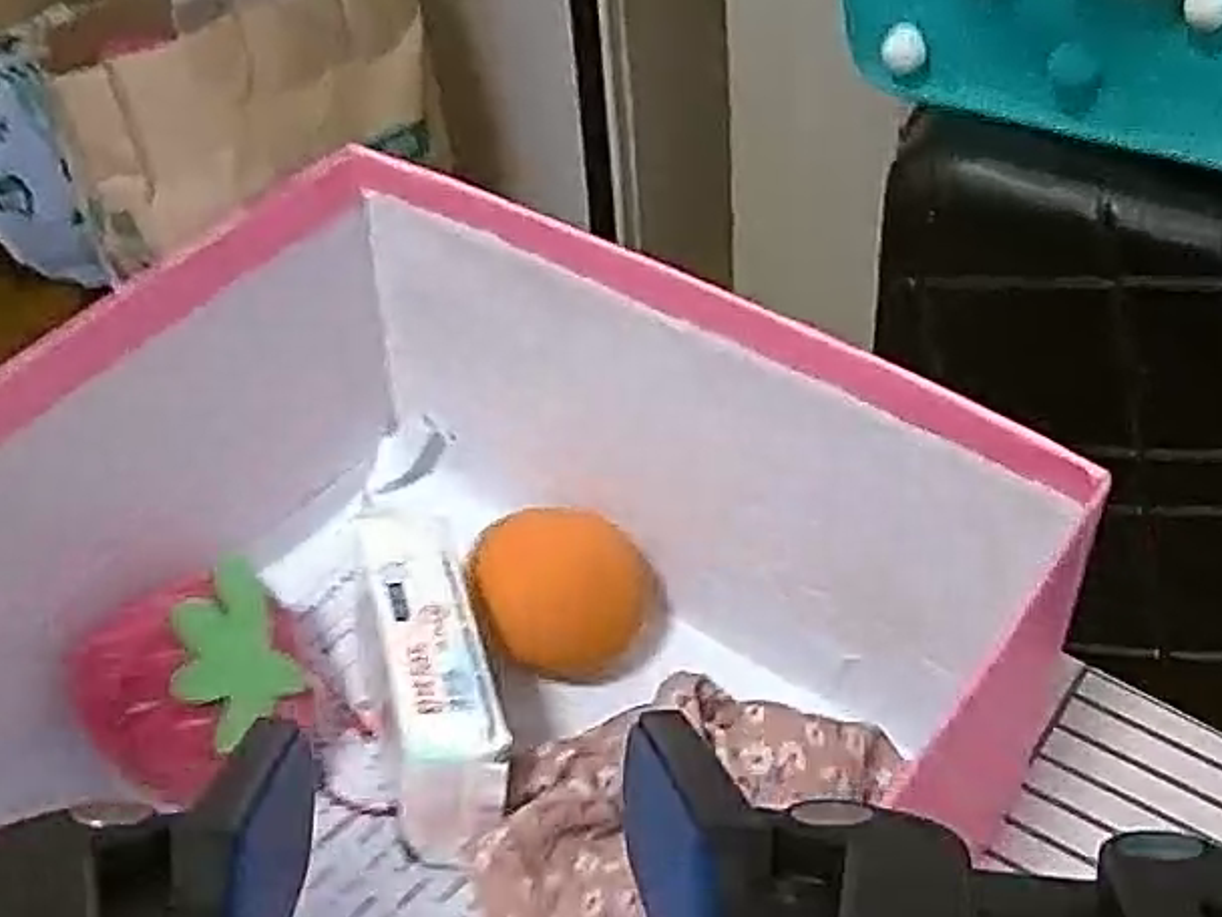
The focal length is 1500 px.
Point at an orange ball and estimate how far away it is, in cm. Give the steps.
Position in the image: (561, 594)
Edge pixels: (469, 596), (666, 596)
Span in pixels = 666 - 469 = 197 px
Real span ≈ 4.9 cm
Depth = focal length × real span / span in pixels = 1500 × 4.9 / 197 = 37.3 cm
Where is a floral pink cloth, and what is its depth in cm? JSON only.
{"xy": [573, 873], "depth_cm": 29.8}
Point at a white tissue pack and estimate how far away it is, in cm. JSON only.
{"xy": [437, 680], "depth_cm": 32.8}
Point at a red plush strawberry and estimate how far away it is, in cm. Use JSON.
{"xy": [191, 664], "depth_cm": 34.3}
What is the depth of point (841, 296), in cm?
118.2
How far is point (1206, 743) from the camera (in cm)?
34.0
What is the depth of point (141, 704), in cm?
34.4
